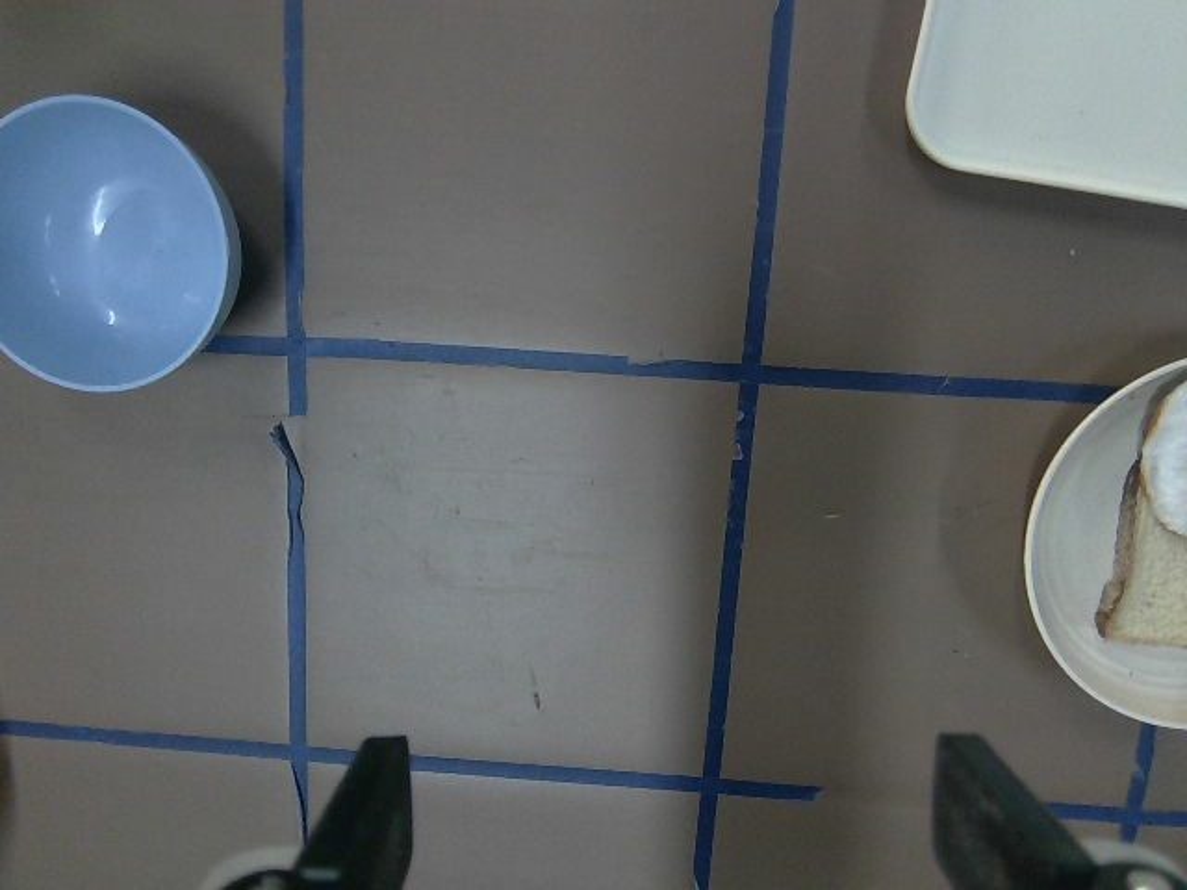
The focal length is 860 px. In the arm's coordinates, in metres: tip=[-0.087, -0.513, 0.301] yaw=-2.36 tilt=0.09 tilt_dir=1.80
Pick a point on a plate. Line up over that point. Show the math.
Plate: pixel (1139, 681)
Going straight down, the gripper lands at: (649, 451)
Offset right in the image ≈ 0.265 m
Offset up in the image ≈ -0.125 m
Image right, in the arm's axes = (cos(yaw), sin(yaw)) = (cos(-2.36), sin(-2.36)) = (-0.710, -0.704)
Image up, in the arm's axes = (-sin(yaw), cos(yaw)) = (0.704, -0.710)
Move = offset right × image right + offset up × image up = 0.265 × (-0.710, -0.704) + (-0.125) × (0.704, -0.710) = (-0.276, -0.098) m
New position = tip + move = (-0.087, -0.513) + (-0.276, -0.098) = (-0.363, -0.611) m
Length of the move = √((-0.276)² + (-0.098)²) = 0.293 m
Lined up already (within 0.02 m)? 0.293 ≥ 0.02, so no
